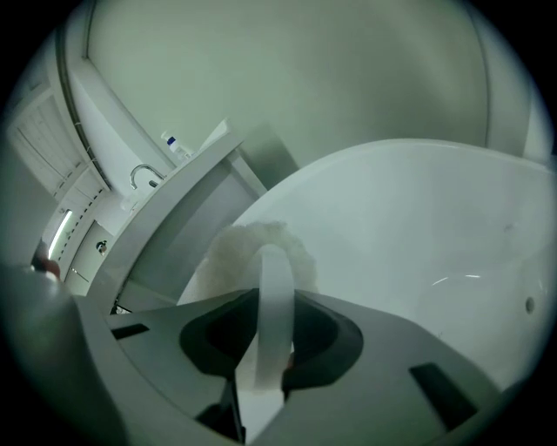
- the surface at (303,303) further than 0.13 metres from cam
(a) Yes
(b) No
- (b)
